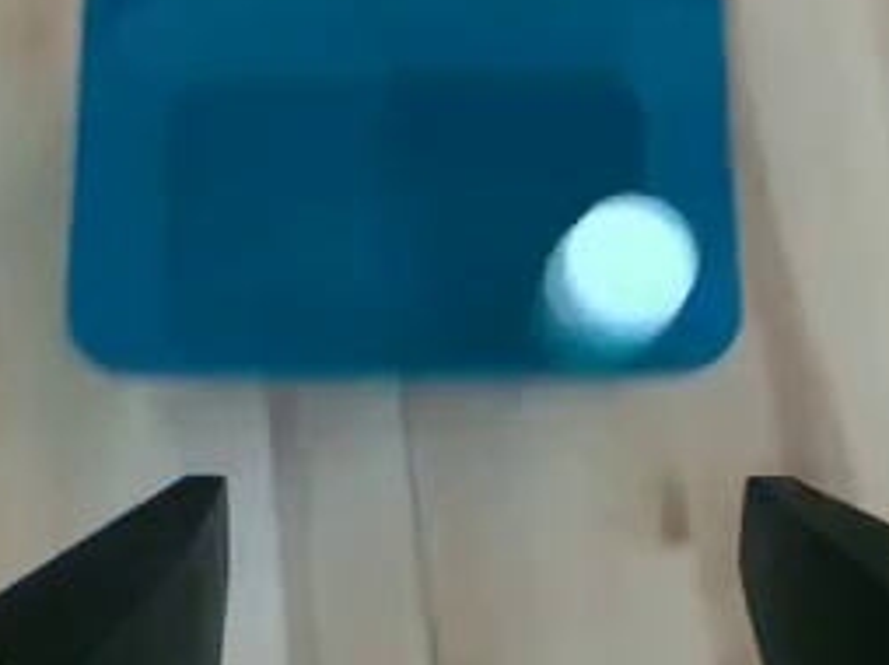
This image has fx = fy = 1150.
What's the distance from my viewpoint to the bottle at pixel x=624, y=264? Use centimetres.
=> 30.2 centimetres
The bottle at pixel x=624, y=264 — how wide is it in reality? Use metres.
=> 0.050 metres
